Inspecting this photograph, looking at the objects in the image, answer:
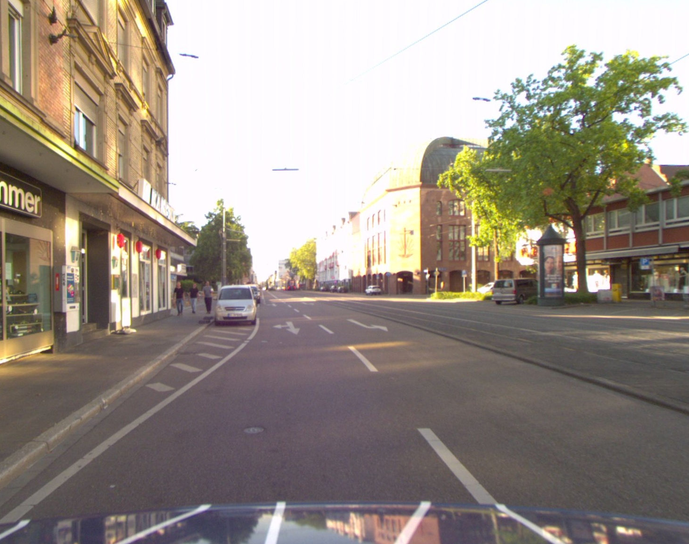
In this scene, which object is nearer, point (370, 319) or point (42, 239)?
point (42, 239)

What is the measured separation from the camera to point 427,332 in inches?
534

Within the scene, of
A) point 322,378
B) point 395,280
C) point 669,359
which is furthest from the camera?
point 395,280

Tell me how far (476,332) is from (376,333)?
9.78 ft

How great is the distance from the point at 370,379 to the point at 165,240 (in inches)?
546

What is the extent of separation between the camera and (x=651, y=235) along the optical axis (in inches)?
1362

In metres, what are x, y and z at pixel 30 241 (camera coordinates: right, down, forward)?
(-6.20, -0.61, 7.59)

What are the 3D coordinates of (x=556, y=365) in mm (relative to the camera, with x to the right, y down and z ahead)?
(3716, 1701, 8316)

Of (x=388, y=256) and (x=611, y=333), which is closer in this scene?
(x=611, y=333)

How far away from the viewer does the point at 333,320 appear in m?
19.1

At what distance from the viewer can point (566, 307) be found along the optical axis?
29.2 meters

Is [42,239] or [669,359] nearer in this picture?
[42,239]

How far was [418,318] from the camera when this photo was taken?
18.8 m

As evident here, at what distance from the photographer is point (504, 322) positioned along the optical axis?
56.3 feet

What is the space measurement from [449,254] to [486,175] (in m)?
28.8

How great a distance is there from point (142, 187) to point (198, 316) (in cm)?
1053

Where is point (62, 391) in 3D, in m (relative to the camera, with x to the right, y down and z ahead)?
(-4.45, 1.87, 6.06)

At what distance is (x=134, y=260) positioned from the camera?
14663 millimetres

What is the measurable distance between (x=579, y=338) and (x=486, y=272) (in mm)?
60877

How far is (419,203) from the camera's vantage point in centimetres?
6532

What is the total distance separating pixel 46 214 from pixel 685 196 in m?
37.5

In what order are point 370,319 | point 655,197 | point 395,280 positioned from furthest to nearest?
point 395,280
point 655,197
point 370,319

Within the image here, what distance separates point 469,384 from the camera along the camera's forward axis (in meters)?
6.99
